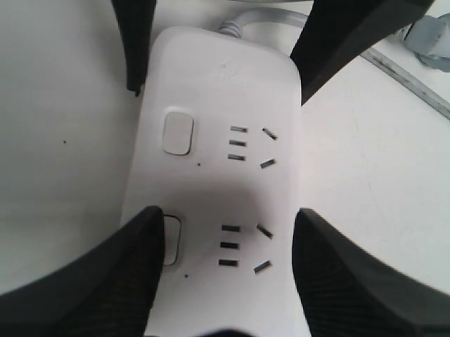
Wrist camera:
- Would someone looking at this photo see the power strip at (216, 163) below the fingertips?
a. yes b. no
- b. no
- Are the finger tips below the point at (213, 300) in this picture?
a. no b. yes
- a. no
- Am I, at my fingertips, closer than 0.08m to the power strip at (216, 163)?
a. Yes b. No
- a. Yes
